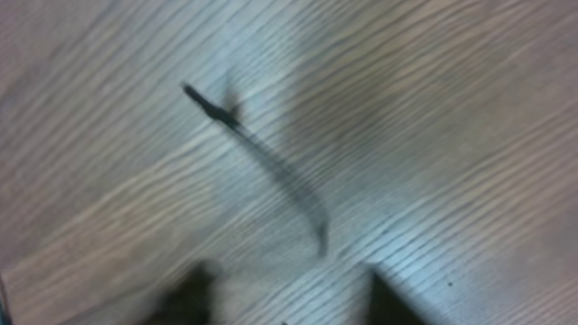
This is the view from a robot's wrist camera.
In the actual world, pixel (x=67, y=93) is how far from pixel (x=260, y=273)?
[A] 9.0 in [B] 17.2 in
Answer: A
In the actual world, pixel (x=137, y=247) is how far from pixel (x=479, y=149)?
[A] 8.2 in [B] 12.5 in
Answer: B
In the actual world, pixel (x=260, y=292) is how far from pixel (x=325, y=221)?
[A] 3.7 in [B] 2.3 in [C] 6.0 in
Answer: A
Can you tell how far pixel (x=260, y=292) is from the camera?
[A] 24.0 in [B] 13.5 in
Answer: B
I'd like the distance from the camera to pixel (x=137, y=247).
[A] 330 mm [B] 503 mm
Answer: A
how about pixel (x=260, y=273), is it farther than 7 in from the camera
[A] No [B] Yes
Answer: B
